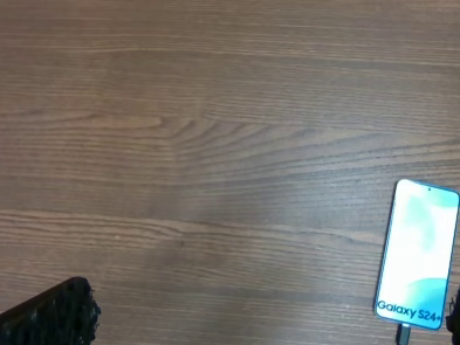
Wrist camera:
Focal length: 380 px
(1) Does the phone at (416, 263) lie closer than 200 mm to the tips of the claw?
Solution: Nope.
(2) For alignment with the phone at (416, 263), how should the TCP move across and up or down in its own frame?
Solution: Right by 153 mm, down by 216 mm.
